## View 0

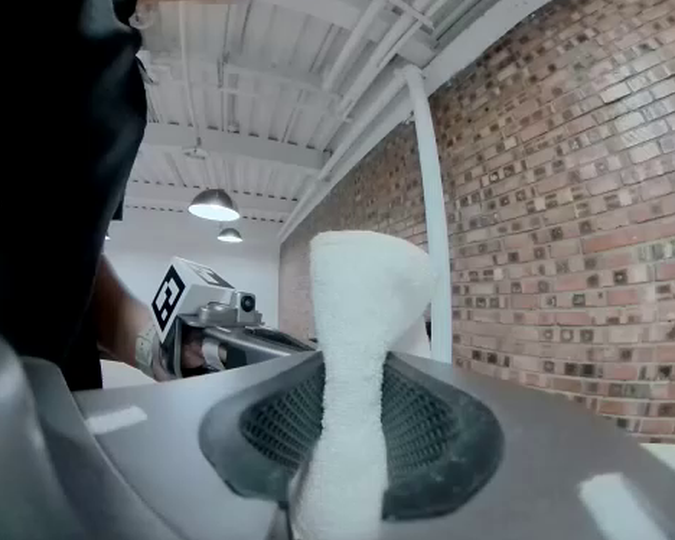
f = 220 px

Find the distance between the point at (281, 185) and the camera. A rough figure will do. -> About 146 inches.
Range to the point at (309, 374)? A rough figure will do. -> About 4 inches.
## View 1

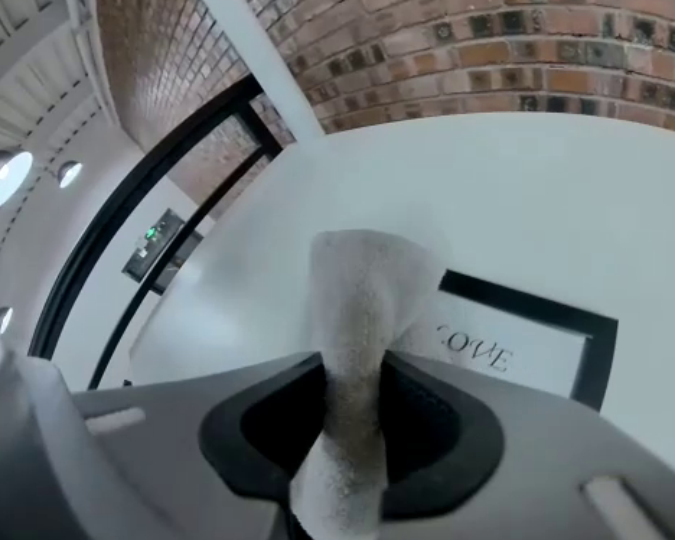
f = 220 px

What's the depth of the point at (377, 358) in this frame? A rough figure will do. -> About 4 inches.
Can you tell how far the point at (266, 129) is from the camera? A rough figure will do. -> About 27 inches.
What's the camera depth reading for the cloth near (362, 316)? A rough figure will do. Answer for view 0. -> About 4 inches.
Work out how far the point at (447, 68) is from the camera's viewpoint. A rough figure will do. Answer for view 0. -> About 36 inches.
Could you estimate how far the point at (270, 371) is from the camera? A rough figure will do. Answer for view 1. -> About 3 inches.
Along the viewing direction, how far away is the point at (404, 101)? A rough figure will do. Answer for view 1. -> About 19 inches.
